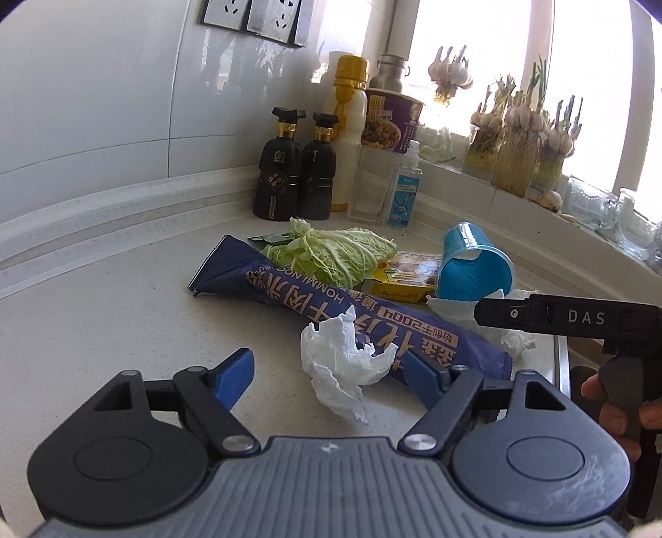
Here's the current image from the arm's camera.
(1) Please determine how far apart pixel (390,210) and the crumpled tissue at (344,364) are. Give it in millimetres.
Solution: 322 mm
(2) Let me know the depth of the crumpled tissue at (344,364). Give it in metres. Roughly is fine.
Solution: 0.13 m
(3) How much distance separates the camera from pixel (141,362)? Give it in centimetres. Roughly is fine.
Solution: 15 cm
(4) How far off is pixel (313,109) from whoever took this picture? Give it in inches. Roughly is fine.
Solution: 16 in
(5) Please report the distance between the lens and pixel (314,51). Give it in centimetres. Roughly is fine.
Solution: 35 cm
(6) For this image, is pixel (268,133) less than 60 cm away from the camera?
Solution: yes
